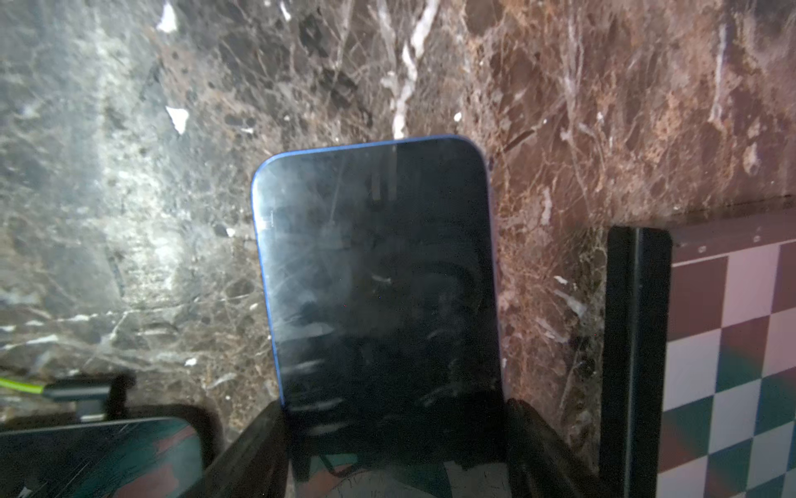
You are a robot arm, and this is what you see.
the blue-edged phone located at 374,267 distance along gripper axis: 1.1 cm
